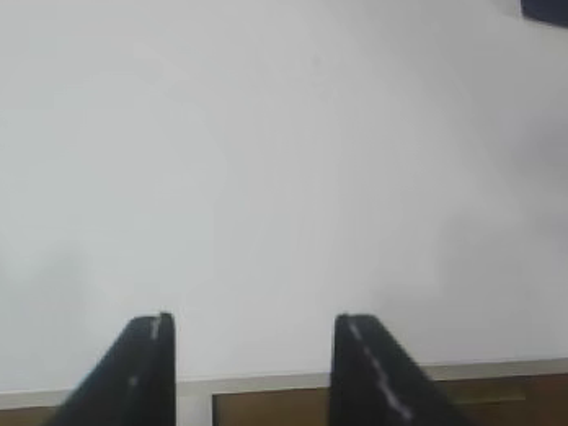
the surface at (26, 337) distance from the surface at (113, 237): 60 mm
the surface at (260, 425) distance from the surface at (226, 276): 751 mm
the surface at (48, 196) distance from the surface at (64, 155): 26 mm
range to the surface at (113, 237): 385 mm
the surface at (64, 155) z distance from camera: 412 mm
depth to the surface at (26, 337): 360 mm
